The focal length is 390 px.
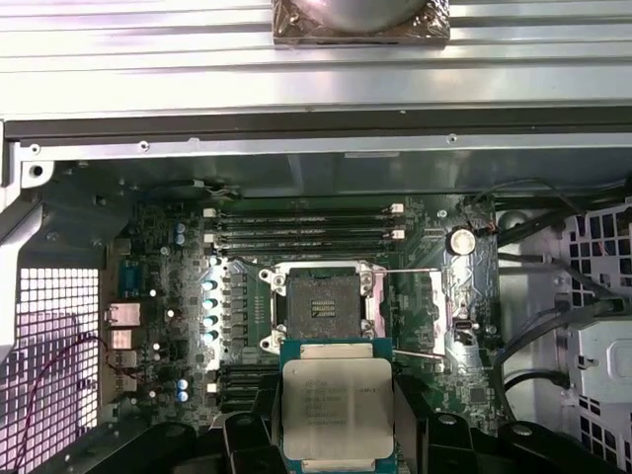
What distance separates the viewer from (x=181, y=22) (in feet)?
1.152

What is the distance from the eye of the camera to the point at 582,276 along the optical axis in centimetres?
30.4

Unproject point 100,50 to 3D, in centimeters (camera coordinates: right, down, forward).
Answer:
(-19.2, -17.1, 34.8)

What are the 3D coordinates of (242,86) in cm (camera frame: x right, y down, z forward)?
(-6.3, -13.8, 34.7)

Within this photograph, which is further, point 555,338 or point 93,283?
point 555,338

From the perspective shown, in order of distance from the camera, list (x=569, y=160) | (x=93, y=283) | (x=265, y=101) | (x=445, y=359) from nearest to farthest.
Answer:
(x=569, y=160) → (x=93, y=283) → (x=445, y=359) → (x=265, y=101)

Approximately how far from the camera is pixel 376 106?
34.4 cm

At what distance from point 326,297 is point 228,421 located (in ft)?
0.672

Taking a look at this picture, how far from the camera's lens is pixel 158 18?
35.1cm

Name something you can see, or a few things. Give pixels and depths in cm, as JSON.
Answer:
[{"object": "cpu", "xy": [338, 409], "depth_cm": 15.4}]

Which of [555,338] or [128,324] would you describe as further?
[555,338]

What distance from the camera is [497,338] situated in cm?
31.3

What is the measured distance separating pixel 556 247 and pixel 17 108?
488mm

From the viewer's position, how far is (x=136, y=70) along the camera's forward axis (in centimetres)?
34.7

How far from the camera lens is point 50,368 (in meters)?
0.231

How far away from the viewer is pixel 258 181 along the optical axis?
280 millimetres

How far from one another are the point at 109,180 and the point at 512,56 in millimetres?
346

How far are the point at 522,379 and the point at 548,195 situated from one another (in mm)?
156
